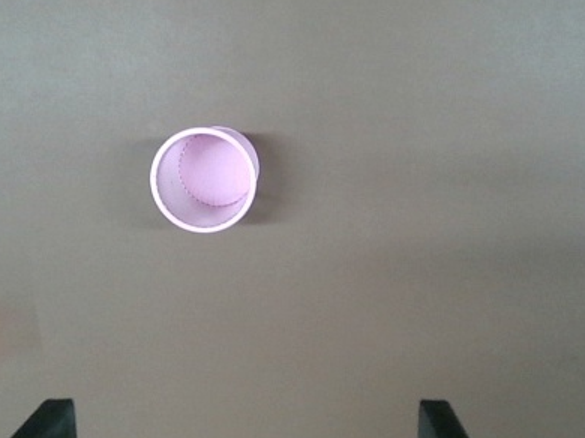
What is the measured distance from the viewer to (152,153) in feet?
1.915

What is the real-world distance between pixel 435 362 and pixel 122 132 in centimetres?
40.6

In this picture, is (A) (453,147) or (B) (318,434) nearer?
(A) (453,147)

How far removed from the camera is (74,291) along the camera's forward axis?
0.613 m

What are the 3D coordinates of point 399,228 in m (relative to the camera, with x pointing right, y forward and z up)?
(0.110, 0.597, -0.010)

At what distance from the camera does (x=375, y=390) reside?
632 mm

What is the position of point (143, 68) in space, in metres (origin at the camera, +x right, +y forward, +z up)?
(-0.146, 0.567, 0.148)

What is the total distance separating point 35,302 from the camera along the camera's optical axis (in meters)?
0.615

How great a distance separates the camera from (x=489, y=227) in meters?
0.597

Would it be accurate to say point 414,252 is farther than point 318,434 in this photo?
No

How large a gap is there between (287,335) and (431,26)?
34.4 centimetres

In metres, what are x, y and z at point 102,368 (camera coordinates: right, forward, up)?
(-0.207, 0.629, -0.163)

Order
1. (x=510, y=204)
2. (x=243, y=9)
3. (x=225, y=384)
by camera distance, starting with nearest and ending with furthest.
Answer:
1. (x=243, y=9)
2. (x=510, y=204)
3. (x=225, y=384)

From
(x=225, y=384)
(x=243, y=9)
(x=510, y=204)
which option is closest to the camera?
(x=243, y=9)

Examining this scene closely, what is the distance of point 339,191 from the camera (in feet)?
1.935

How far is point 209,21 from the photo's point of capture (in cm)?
55.8

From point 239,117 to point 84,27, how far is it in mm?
173

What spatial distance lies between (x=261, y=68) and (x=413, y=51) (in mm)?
148

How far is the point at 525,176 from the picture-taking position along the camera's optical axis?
587mm

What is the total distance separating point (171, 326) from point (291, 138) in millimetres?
236

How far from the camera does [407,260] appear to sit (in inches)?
23.76

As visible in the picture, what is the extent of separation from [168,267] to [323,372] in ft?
0.656
